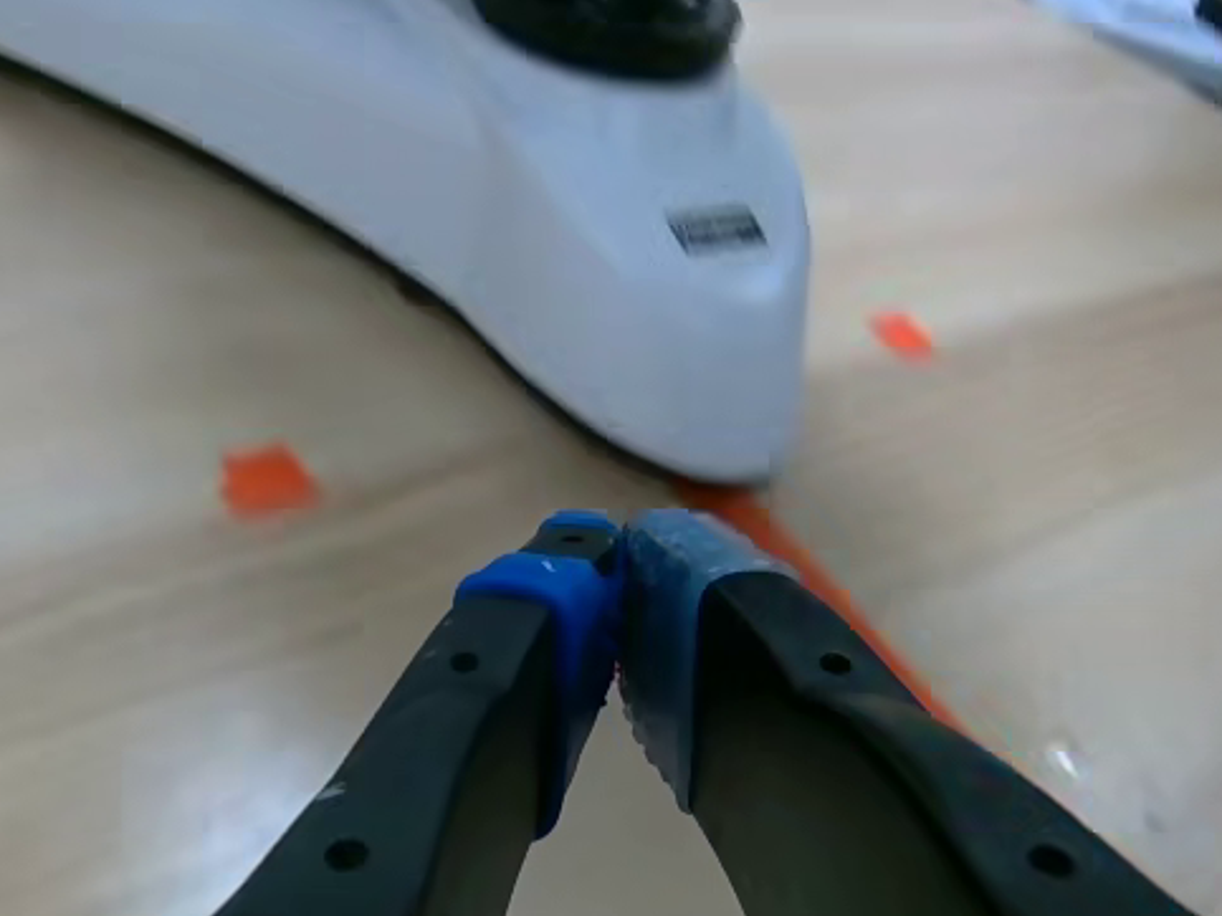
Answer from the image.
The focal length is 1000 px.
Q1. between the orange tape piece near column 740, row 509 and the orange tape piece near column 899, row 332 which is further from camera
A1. the orange tape piece near column 899, row 332

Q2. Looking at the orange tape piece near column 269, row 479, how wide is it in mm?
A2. 19 mm

